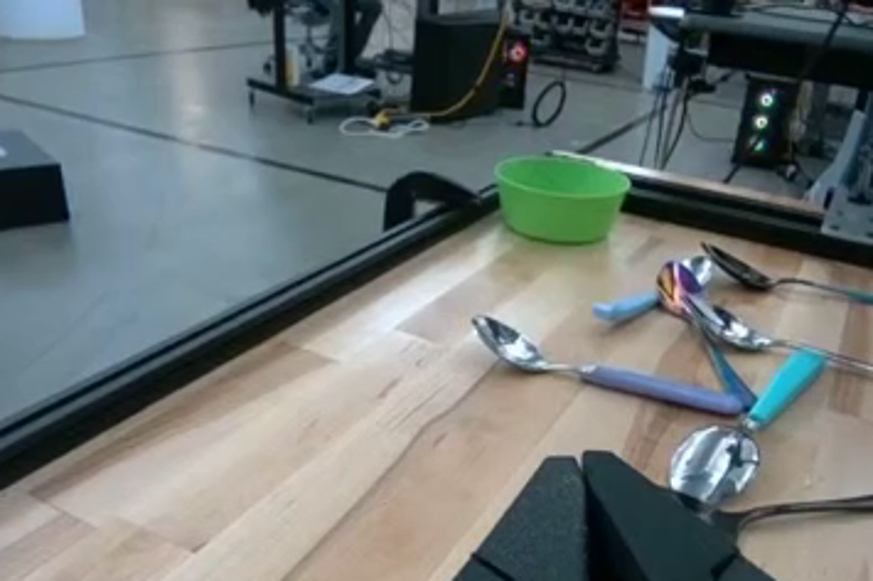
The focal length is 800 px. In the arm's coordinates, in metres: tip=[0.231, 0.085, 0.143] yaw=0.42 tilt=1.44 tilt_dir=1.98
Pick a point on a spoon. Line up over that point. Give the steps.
Spoon: at (502, 338)
Where the gripper would land: below the image
Offset right in the image ≈ 0.001 m
Offset up in the image ≈ 0.353 m
Image right, in the arm's axes = (cos(yaw), sin(yaw)) = (cos(0.42), sin(0.42)) = (0.913, 0.408)
Image up, in the arm's axes = (-sin(yaw), cos(yaw)) = (-0.408, 0.913)
Move = offset right · image right + offset up · image up = 0.001 · (0.913, 0.408) + 0.353 · (-0.408, 0.913) = (-0.143, 0.323) m
Goal = tip + move = (0.231, 0.085) + (-0.143, 0.323) = (0.088, 0.408) m
Length of the move = √((-0.143)² + 0.323²) = 0.353 m
Lined up already (within 0.02 m)? 0.353 ≥ 0.02, so no
